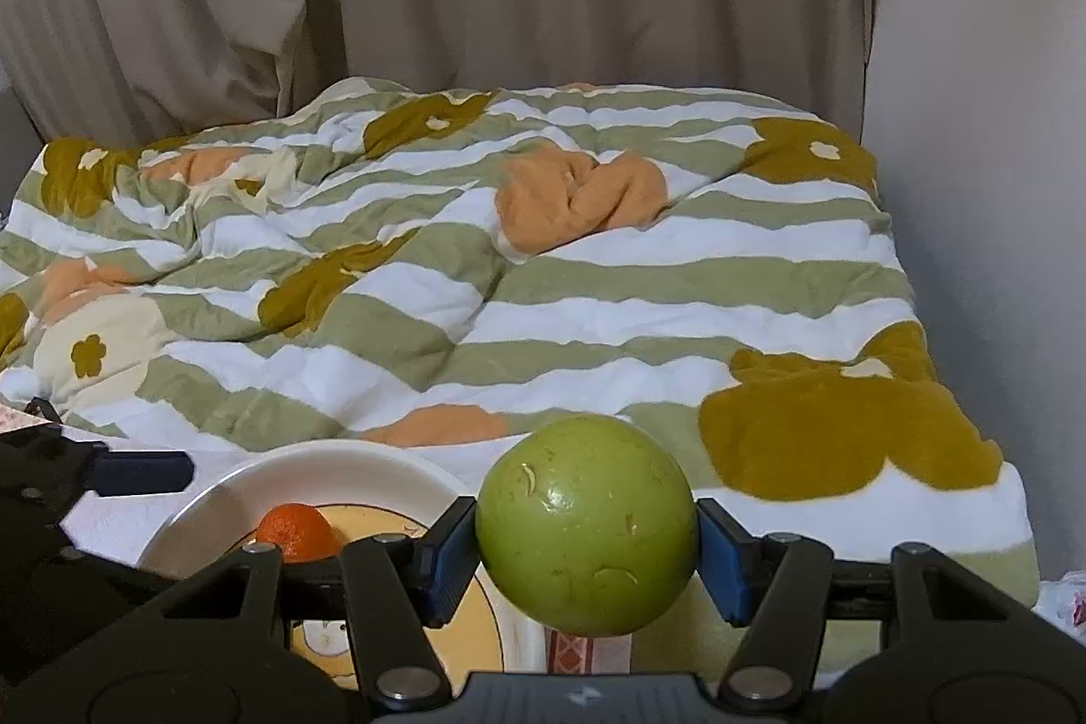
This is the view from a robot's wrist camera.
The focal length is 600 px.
Give me the width of the large green apple @ <584, 513>, please.
Around 46 mm, I'd say.
Of the two, the plate @ <370, 488> and the large green apple @ <584, 513>, which one is farther back?
The plate lies farther out.
